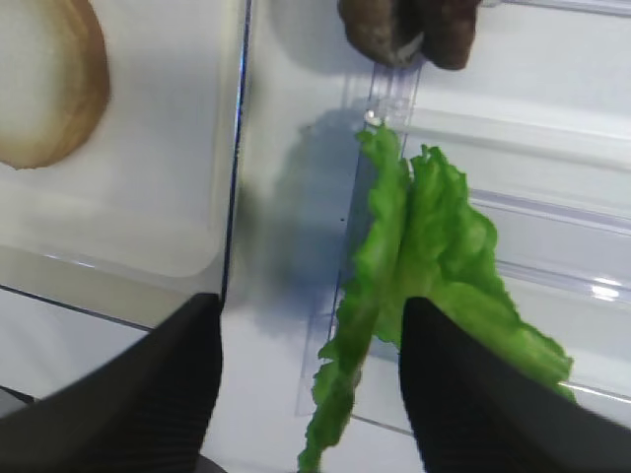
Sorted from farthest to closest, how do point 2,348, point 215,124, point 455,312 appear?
1. point 2,348
2. point 215,124
3. point 455,312

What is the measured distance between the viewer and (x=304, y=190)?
0.221m

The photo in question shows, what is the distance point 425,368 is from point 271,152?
5.54 inches

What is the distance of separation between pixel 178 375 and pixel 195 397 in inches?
0.55

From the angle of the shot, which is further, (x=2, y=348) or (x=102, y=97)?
(x=2, y=348)

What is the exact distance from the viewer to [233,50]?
208 mm

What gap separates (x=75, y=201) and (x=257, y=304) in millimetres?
110

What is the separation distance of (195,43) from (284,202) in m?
0.079

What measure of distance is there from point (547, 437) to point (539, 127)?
0.151 m

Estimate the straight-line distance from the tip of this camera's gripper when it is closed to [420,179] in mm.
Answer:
57

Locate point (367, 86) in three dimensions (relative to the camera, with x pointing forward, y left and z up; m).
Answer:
(0.200, -0.020, 0.056)

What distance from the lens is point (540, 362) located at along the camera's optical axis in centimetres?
11.4

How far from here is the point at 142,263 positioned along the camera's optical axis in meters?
0.255

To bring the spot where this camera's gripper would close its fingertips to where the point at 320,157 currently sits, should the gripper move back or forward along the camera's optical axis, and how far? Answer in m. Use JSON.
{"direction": "forward", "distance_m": 0.092}

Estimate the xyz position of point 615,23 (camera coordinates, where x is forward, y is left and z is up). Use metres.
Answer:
(0.171, -0.105, 0.070)

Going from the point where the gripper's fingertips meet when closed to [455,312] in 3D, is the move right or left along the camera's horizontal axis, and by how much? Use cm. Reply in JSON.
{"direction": "right", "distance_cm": 3.9}

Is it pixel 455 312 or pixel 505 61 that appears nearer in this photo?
pixel 455 312

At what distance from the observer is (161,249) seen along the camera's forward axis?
0.249m

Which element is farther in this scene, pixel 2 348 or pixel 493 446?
pixel 2 348

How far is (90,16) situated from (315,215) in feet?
0.435

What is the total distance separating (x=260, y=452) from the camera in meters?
0.276

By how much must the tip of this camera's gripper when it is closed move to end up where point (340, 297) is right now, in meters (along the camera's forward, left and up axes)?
(0.110, -0.011, -0.011)

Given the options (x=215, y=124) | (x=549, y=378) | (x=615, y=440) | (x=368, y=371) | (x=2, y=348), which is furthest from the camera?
(x=2, y=348)

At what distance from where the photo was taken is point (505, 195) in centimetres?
19.8

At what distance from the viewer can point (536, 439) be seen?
6.1 cm

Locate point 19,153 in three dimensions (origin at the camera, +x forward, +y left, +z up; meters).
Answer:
(0.231, 0.142, 0.033)

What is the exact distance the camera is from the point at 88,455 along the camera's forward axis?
54 millimetres
